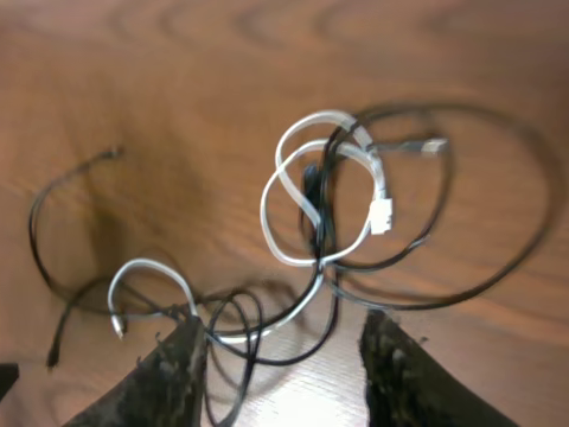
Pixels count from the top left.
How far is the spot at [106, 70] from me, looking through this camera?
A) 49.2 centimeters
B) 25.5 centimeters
A
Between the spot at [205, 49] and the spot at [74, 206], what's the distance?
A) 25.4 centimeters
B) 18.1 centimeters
A
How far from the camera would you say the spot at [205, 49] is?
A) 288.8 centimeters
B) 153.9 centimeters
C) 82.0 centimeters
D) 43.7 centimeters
D
